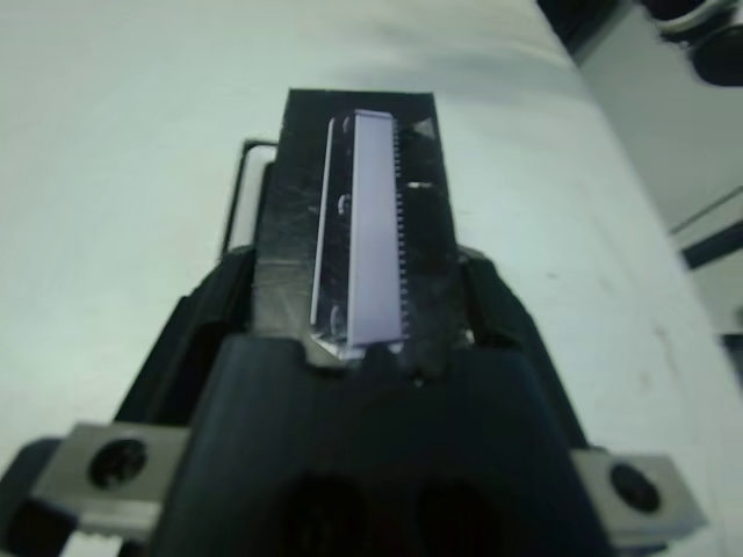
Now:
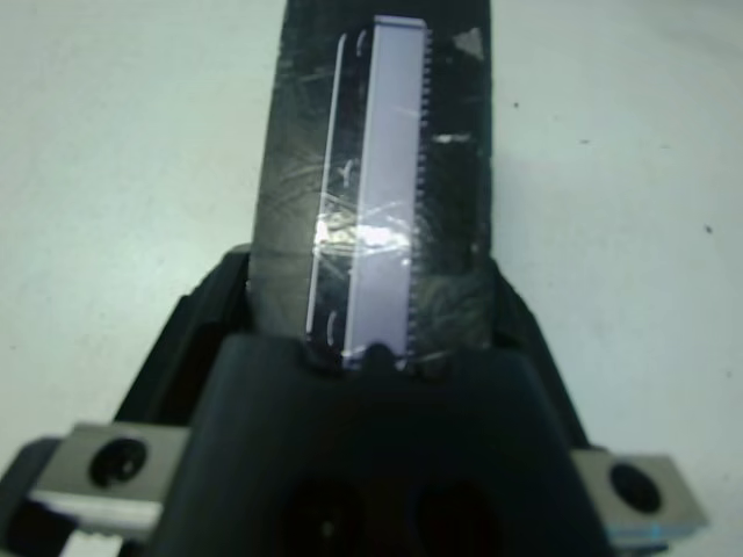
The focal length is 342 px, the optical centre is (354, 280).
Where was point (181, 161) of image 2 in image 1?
[153, 246]
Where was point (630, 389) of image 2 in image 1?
hidden
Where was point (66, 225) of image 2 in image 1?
[55, 296]
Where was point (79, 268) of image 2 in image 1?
[63, 328]
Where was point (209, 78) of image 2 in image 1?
[177, 188]
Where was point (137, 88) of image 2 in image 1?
[119, 195]
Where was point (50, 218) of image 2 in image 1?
[41, 291]
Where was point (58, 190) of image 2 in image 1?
[49, 270]
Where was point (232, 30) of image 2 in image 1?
[196, 155]
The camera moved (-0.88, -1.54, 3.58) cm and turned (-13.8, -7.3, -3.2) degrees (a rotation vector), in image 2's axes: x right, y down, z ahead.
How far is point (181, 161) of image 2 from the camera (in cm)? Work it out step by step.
In image 1: (153, 246)
Lens distortion: small
Corrected for the turn = (153, 246) rotated by (13.8, 7.3, 3.2) degrees = (203, 154)
Disparity in x = 203 − 181 = 22 px
Pixels from centre = 203 − 354 = -151 px
Depth = (focal length × move right − pixels from centre × move ahead) ÷ disparity = (342 × (-0.88) − (-151) × 3.58) ÷ 22 = (-300.96 − (-540.58)) ÷ 22 = 239.62 ÷ 22 = 10.9 cm
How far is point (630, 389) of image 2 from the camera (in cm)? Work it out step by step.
In image 1: hidden, so can't triangulate
Estimated depth ≈ 10.9 cm
